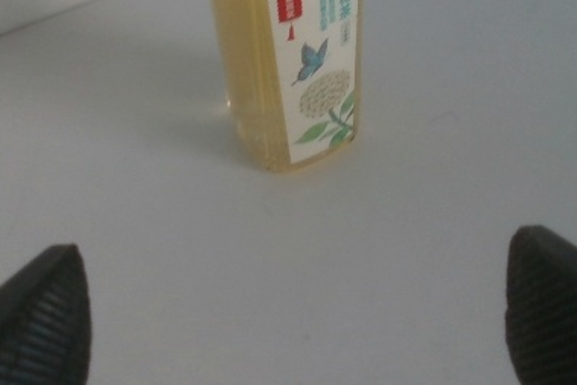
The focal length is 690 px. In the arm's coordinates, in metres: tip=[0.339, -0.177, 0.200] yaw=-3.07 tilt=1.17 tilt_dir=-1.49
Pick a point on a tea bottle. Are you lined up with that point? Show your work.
Tea bottle: at (283, 19)
Spot straight below the gripper: below the picture
Offset right in the picture ~ -0.003 m
Offset up in the picture ~ 0.165 m
Picture right, in the arm's axes = (cos(yaw), sin(yaw)) = (cos(-3.07), sin(-3.07)) = (-0.997, -0.072)
Picture up, in the arm's axes = (-sin(yaw), cos(yaw)) = (0.072, -0.997)
Move = offset right * picture right + offset up * picture up = -0.003 * (-0.997, -0.072) + 0.165 * (0.072, -0.997) = (0.015, -0.164) m
New position = tip + move = (0.339, -0.177) + (0.015, -0.164) = (0.354, -0.341) m
Distance to move = sqrt(0.015**2 + (-0.164)**2) = 0.165 m
Lined up (within 0.02 m)? 0.165 >= 0.02, so no
